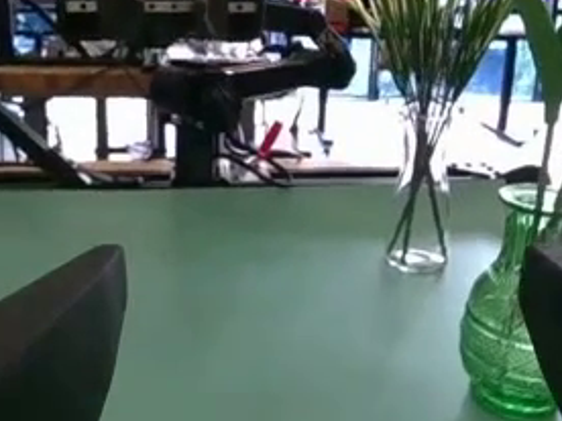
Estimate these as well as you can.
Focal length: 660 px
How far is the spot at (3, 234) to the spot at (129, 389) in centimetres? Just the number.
30
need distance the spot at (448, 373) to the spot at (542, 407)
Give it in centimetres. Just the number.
7
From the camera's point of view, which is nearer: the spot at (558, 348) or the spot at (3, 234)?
spot at (558, 348)
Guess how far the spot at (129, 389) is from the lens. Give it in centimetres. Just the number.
42
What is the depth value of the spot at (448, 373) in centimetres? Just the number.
44
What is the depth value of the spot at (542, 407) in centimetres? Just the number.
39
